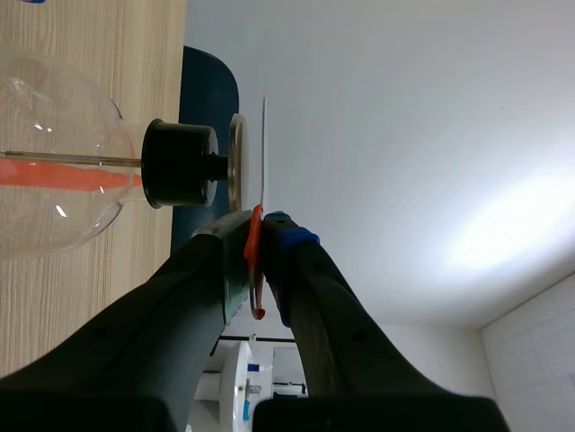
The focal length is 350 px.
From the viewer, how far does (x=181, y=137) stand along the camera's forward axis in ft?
0.448

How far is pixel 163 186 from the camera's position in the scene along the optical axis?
5.50 inches

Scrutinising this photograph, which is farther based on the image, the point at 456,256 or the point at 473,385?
the point at 473,385

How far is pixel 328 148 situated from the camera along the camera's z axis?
3.966 ft

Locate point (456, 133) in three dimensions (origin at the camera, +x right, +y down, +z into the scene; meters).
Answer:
(0.530, -0.261, 1.132)

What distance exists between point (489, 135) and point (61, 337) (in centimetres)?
123.7

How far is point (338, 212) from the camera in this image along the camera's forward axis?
1489mm

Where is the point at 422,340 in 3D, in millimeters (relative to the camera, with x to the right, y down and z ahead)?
(906, 885, 2446)

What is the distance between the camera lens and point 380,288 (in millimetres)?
2040

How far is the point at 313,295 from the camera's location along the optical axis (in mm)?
79

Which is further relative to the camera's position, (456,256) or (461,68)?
(456,256)

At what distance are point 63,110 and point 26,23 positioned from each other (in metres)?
0.149

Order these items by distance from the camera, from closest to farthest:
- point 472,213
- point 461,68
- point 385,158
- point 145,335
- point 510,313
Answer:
point 145,335, point 461,68, point 385,158, point 472,213, point 510,313

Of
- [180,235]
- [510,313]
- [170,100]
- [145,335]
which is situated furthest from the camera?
[510,313]

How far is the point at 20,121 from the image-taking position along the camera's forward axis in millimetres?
126

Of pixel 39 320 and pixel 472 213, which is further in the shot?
pixel 472 213

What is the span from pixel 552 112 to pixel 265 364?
211.9cm

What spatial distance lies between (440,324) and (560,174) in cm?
149.0

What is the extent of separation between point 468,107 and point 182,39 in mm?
872

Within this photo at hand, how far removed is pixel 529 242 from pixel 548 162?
53.1 centimetres

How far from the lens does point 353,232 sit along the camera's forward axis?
1.603 meters

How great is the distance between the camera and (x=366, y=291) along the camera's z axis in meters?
2.077

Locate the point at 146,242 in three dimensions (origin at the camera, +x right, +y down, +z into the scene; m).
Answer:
(-0.187, 0.036, 0.447)
